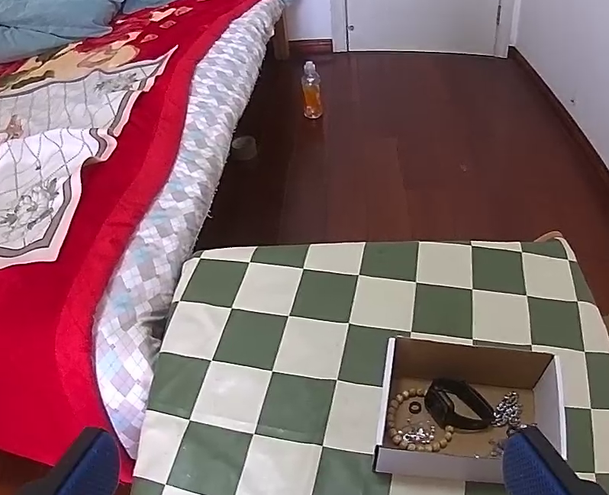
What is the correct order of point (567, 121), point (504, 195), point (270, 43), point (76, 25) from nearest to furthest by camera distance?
point (504, 195)
point (76, 25)
point (567, 121)
point (270, 43)

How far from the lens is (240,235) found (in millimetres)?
1382

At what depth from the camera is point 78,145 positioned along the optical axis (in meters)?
0.836

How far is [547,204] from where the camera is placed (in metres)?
1.400

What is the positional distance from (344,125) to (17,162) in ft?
4.069

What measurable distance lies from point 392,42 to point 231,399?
2.280 m

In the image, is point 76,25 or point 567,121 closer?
point 76,25

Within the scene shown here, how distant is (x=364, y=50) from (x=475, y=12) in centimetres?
64.2

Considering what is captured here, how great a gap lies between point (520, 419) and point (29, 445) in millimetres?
753

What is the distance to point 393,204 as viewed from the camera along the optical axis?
1.435 metres

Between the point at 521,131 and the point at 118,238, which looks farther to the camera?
the point at 521,131

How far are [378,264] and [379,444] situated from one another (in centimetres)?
29.7

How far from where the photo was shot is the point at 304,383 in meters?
0.517

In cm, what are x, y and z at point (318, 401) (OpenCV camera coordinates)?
(1.6, 17.0, 49.8)

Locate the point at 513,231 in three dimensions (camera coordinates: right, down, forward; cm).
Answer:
(62.9, -5.8, 132.0)

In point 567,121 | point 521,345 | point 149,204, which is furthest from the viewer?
point 567,121

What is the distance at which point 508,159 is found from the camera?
1.590m

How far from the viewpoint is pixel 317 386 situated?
20.14 inches

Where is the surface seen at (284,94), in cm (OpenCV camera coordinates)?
(-9.0, -68.4, 202.0)

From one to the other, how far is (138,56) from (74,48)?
0.475m

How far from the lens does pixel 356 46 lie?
2350 millimetres

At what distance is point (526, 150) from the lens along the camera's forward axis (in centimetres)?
162.7

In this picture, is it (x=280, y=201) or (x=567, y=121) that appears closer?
(x=280, y=201)
